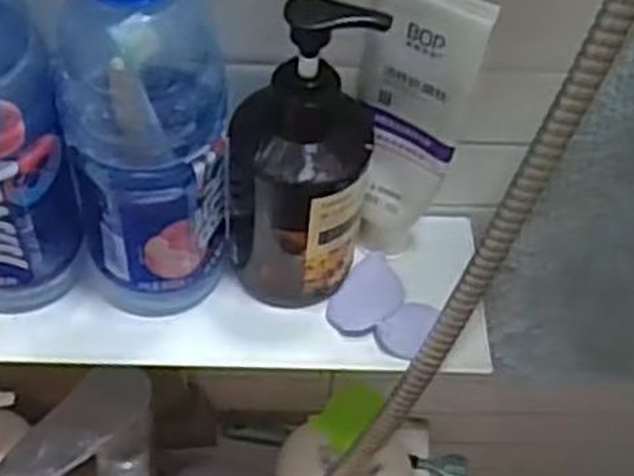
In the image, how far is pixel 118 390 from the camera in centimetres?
56.3

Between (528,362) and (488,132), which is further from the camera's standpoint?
(528,362)

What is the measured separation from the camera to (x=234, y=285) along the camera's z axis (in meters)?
0.494

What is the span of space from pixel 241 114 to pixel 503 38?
123 mm

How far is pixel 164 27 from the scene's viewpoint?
13.89 inches

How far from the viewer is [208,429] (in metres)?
0.684

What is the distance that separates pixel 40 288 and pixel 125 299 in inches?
1.73

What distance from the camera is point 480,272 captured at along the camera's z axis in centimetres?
41.1

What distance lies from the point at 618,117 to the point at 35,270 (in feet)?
0.958

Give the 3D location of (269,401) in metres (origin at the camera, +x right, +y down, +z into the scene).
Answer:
(-0.036, 0.124, 0.705)

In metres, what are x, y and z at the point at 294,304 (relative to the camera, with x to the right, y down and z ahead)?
(-0.012, 0.035, 0.493)

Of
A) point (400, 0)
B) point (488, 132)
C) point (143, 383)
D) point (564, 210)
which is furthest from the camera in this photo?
point (143, 383)

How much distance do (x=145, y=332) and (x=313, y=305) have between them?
0.089 metres

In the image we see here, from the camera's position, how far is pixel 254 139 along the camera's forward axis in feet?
1.389

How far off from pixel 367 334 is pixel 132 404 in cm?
17.3

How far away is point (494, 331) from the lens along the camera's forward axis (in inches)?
22.69

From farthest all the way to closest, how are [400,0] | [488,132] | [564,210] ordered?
[564,210]
[488,132]
[400,0]

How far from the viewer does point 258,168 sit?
42.9cm

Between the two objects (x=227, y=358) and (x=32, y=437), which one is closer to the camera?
(x=227, y=358)

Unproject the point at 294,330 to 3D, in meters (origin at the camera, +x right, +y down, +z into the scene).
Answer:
(-0.012, 0.047, 0.477)

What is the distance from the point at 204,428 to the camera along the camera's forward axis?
0.682 m

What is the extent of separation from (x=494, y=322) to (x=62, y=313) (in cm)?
25.5
